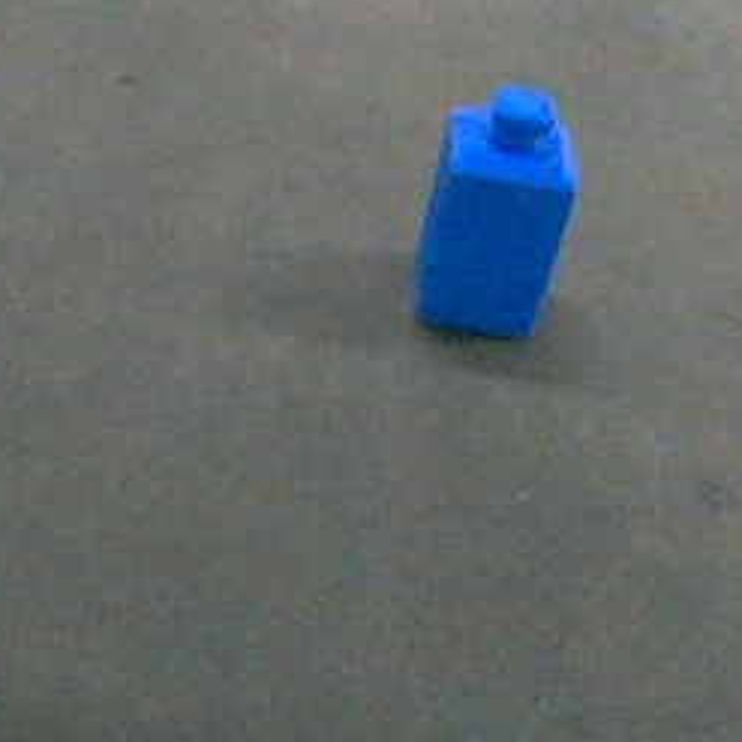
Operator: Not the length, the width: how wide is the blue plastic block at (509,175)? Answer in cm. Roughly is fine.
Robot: 5cm
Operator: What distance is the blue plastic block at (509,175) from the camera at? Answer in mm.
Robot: 425mm
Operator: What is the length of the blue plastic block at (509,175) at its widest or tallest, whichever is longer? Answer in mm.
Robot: 94mm
